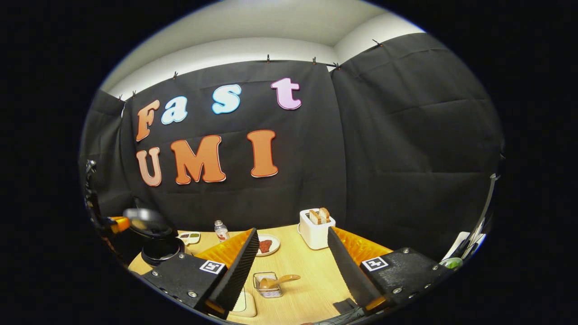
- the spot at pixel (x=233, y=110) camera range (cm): 78.1
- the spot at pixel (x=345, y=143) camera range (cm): 95.1
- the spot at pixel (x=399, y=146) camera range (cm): 59.1
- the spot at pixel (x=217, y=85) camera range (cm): 74.0
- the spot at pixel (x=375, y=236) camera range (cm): 70.7
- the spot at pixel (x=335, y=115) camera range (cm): 92.2
